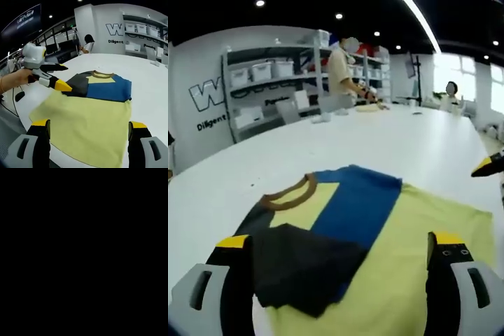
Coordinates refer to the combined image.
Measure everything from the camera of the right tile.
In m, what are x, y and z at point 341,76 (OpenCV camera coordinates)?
(0.054, -0.892, 1.261)

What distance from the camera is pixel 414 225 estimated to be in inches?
8.32

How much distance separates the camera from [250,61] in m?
1.755

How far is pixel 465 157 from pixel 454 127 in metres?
0.512

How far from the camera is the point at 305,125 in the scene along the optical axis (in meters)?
0.891

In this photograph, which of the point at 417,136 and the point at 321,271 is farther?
the point at 417,136

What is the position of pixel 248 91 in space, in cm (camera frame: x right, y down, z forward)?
(-147.9, -129.0, 195.7)

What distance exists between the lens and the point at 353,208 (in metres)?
0.261

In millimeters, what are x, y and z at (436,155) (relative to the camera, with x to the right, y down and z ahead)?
(338, -44, 418)

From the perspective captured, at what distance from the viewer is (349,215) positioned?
0.247 meters

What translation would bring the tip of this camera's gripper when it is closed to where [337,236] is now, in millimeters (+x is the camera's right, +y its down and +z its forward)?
(2, 54, 87)

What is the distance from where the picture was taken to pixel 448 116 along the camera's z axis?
1.094 metres

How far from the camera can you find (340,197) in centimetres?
29.1

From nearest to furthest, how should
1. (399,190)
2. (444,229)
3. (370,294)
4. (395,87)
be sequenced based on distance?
(370,294) → (444,229) → (399,190) → (395,87)

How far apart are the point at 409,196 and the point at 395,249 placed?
128 millimetres

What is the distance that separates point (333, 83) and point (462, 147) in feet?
4.393

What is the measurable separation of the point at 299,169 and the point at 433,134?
24.62 inches

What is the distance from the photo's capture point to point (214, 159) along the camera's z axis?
1.929 feet

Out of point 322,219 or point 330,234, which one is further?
point 322,219

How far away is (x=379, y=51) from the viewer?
3.646 m

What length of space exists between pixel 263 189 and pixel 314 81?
314.0 centimetres

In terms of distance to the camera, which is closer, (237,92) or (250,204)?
(250,204)

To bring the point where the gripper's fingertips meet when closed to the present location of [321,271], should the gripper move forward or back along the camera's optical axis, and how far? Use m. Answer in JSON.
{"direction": "forward", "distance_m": 0.034}

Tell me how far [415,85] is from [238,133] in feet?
8.019

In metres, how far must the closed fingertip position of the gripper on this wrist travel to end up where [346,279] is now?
0.095

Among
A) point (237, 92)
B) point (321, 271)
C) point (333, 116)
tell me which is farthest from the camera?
point (237, 92)

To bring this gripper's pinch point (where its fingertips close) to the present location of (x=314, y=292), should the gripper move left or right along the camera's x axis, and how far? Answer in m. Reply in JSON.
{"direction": "left", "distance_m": 0.028}
